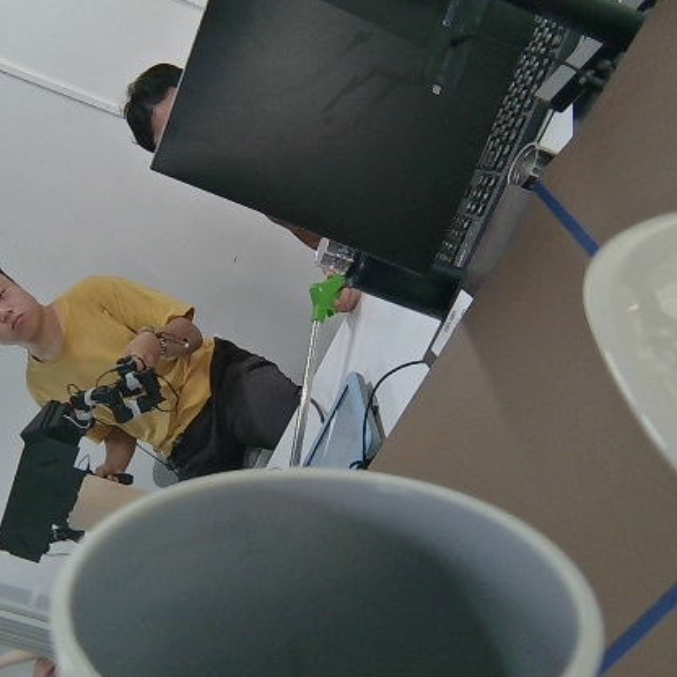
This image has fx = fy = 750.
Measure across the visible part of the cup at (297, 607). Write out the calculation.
True span ≈ 8.5 cm
Endpoints: (51, 607), (598, 607)
Apparent span = 598 - 51 = 547 px
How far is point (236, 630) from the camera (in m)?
0.15
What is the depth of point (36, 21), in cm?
243.1
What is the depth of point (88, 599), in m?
0.12
